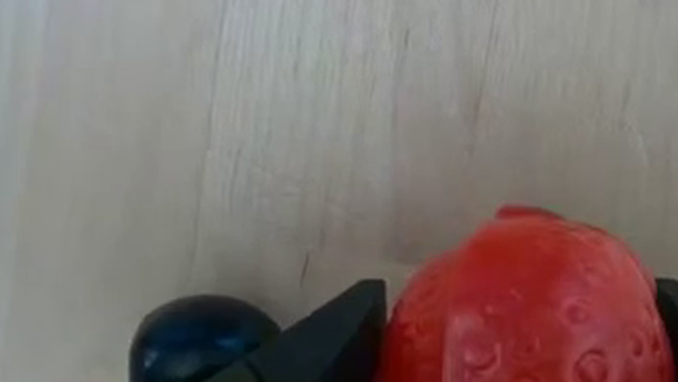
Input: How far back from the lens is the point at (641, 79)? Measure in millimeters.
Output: approximately 105 mm
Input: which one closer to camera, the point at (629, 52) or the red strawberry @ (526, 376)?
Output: the red strawberry @ (526, 376)
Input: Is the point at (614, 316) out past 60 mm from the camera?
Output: yes
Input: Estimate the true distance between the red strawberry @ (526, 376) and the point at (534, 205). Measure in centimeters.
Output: approximately 4.1 cm
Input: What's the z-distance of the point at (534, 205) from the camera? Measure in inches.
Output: approximately 4.3 in
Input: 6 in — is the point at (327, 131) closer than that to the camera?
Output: yes
